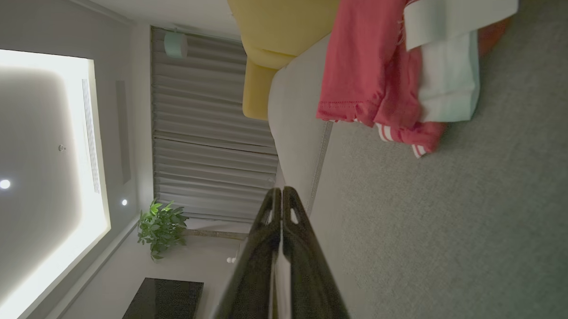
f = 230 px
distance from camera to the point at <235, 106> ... 3.62m.
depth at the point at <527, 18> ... 0.12m.
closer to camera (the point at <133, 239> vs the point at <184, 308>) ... The point at <184, 308>.
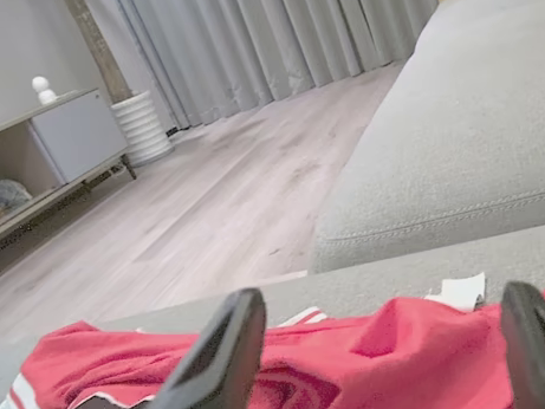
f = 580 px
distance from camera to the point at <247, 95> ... 4.00m.
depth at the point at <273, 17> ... 3.75m.
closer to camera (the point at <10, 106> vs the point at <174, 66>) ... The point at <10, 106>.
